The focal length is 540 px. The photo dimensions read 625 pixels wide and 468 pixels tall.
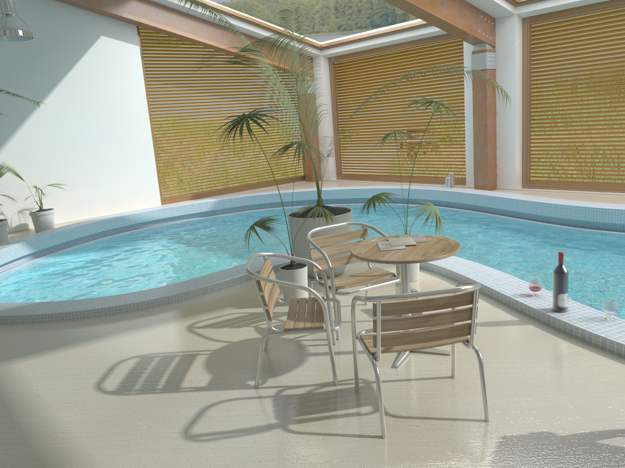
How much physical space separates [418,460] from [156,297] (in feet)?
10.5

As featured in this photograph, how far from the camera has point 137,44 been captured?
10826 millimetres

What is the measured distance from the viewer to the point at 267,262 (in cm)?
360

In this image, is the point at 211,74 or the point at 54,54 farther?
the point at 211,74

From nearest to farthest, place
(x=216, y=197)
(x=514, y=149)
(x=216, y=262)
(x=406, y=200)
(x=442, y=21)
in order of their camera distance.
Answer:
(x=216, y=262) < (x=442, y=21) < (x=514, y=149) < (x=406, y=200) < (x=216, y=197)

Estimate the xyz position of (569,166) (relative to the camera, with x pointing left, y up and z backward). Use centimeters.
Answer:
(-455, 120, -958)

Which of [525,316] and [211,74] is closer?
[525,316]

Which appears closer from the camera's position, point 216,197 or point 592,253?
point 592,253

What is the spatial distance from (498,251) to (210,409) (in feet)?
15.9

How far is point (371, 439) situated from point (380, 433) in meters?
0.06

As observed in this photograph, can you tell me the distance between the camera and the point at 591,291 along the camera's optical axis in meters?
5.20

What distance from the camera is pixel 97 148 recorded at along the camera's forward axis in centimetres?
1053

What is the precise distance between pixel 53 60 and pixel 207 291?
6.99m

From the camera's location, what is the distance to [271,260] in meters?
5.98

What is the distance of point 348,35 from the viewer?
18.0 meters

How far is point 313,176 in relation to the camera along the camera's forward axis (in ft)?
45.2

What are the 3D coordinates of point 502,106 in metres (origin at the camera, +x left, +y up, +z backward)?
(-3.44, 2.32, -9.83)

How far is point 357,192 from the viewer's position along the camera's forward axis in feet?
37.2

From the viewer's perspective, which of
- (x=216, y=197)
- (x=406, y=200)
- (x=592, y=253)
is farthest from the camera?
(x=216, y=197)

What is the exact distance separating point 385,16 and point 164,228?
11289 millimetres

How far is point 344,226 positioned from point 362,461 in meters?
3.00

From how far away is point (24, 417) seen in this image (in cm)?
316

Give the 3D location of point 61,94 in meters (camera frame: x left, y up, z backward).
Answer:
(4.64, 2.58, -10.01)
